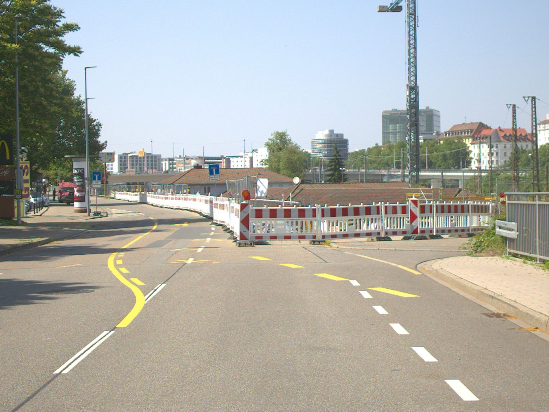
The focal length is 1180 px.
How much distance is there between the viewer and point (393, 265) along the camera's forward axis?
22.6 m

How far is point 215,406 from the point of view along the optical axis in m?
8.46

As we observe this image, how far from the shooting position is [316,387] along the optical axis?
30.1 feet

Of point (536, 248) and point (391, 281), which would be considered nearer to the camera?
point (391, 281)

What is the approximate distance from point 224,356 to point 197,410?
2683 mm

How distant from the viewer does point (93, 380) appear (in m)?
9.53

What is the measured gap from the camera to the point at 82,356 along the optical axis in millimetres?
10859

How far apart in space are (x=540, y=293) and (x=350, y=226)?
23207 millimetres

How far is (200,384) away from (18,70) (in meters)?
49.7

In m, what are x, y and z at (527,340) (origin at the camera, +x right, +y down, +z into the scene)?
(2.57, 1.36, 11.96)

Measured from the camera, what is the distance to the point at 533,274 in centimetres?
1889

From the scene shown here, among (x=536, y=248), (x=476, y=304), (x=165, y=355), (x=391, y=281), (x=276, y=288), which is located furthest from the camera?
(x=536, y=248)

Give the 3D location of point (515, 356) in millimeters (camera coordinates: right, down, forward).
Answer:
(2224, 1382, 10865)

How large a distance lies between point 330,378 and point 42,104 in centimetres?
5247

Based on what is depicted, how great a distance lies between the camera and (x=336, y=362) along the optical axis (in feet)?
34.6

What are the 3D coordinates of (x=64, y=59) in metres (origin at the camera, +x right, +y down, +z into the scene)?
(-10.65, -7.35, 59.52)

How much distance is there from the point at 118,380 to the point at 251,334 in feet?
10.3

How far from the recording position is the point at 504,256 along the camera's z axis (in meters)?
24.5

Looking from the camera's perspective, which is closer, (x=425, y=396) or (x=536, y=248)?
(x=425, y=396)

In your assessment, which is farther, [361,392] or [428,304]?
[428,304]

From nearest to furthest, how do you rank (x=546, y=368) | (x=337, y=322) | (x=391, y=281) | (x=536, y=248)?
1. (x=546, y=368)
2. (x=337, y=322)
3. (x=391, y=281)
4. (x=536, y=248)

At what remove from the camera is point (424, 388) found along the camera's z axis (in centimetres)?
905

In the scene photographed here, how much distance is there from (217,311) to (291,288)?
3376 millimetres
